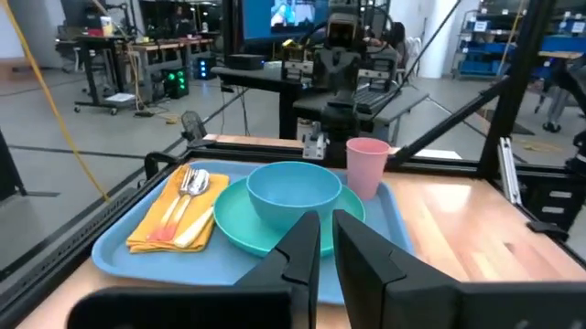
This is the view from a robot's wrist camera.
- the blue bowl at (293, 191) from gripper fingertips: 407mm
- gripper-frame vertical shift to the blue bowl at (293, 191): down 159mm
